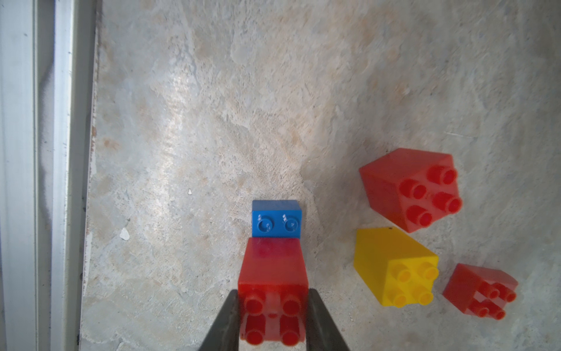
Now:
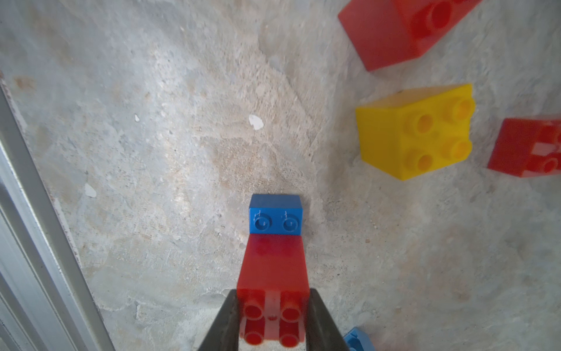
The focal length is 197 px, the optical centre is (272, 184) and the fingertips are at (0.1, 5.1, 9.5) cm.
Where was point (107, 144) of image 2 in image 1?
[156, 203]
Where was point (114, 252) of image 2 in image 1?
[121, 289]
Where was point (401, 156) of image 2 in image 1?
[386, 289]
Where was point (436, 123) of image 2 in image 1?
[413, 275]
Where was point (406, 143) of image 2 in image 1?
[391, 282]
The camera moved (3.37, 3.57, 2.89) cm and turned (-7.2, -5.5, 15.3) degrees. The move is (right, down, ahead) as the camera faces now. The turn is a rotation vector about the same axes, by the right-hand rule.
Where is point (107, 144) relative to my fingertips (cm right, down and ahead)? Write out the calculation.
In image 1: (156, 203)
Lens distortion: small
With the camera's turn undone = (156, 203) rotated by (7.2, 5.5, -15.3) degrees = (187, 204)
Shift in x = 187 − 107 = 80 px
Pixels from centre = 187 − 272 = -85 px
Depth = (focal length × move right − pixels from centre × move ahead) ÷ shift = (197 × 3.37 − (-85) × 2.89) ÷ 80 = (663.89 − (-245.65)) ÷ 80 = 909.54 ÷ 80 = 11.4 cm
Right of the camera = (x − centre x) × depth ÷ focal length = (107 − 272) × 11.4 ÷ 197 = -9.5 cm
Down from the camera = (y − centre y) × depth ÷ focal length = (144 − 184) × 11.4 ÷ 197 = -2.3 cm
From the fingertips = (right, down, depth) − fingertips = (-9.5, -2.3, 11.4) − (0.1, 5.1, 9.5) = (-9.6, -7.4, 1.9) cm
If I closed now, would that point be between the fingertips? no
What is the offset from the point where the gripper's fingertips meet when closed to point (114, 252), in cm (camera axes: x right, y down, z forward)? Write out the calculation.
In image 1: (121, 289)
Lens distortion: small
With the camera's turn undone = (121, 289) rotated by (7.2, 5.5, -15.3) degrees = (182, 283)
Shift in x = 182 − 114 = 68 px
Pixels from centre = 182 − 272 = -90 px
Depth = (focal length × move right − pixels from centre × move ahead) ÷ shift = (197 × 3.37 − (-90) × 2.89) ÷ 68 = (663.89 − (-260.1)) ÷ 68 = 923.99 ÷ 68 = 13.6 cm
Right of the camera ≈ -10.9 cm
Down from the camera ≈ 4.4 cm
From the fingertips = (right, down, depth) − fingertips = (-10.9, 4.4, 13.6) − (0.1, 5.1, 9.5) = (-11.0, -0.7, 4.1) cm
If I closed now, would that point be between the fingertips? no
